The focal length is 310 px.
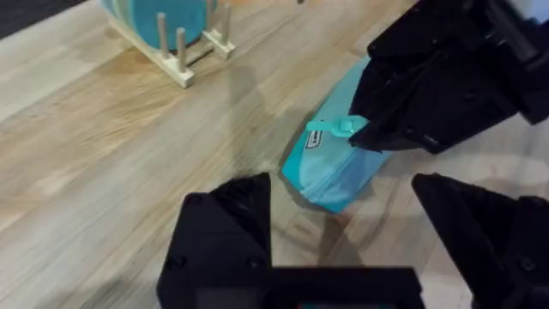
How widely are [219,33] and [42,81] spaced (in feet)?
0.64

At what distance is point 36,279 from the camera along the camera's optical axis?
24.6cm

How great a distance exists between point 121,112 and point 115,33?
110mm

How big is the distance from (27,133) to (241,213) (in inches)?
10.90

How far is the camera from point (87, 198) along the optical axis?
282mm

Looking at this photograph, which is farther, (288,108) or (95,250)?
(288,108)

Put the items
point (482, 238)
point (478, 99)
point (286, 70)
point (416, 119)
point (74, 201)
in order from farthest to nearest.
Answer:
point (286, 70), point (74, 201), point (416, 119), point (478, 99), point (482, 238)

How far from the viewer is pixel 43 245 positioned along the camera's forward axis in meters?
0.26

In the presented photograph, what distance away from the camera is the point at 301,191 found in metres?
0.31

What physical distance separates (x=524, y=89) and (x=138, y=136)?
1.014 feet

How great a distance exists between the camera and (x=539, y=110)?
16.4 cm

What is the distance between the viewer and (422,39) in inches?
7.57

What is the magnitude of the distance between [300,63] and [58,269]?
0.34m

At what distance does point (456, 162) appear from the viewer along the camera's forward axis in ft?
1.33

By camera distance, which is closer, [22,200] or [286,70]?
[22,200]

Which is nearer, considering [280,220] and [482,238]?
[482,238]

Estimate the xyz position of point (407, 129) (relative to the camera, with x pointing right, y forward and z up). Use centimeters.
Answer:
(8.1, 18.7, 1.7)

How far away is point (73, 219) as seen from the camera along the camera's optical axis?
10.69 inches

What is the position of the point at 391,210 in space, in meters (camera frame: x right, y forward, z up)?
(0.134, 0.351, -0.059)

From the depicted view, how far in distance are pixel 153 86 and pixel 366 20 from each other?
1.110 feet

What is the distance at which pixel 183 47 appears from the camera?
0.32 m

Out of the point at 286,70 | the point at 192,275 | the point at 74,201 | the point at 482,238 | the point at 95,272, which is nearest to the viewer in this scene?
the point at 192,275

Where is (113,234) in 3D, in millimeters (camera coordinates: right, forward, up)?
(-139, 274, -67)
